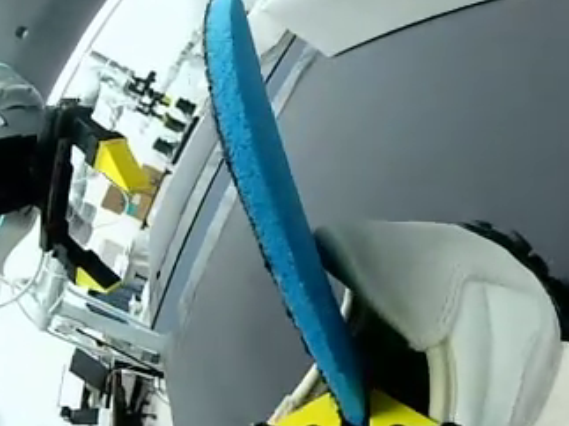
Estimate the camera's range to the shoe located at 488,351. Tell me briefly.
83 millimetres, roughly.
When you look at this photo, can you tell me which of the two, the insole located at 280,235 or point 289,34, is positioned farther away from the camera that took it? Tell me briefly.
Point 289,34 is the more distant one.
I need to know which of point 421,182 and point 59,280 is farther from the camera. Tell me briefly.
My answer is point 59,280.
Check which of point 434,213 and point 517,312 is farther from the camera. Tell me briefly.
Point 434,213 is deeper.
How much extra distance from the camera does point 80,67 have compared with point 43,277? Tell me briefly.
I'd say 2460 millimetres.
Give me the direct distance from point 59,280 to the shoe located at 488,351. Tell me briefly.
It comes to 1746 millimetres.
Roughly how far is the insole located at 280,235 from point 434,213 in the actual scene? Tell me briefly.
Estimated: 185 millimetres.
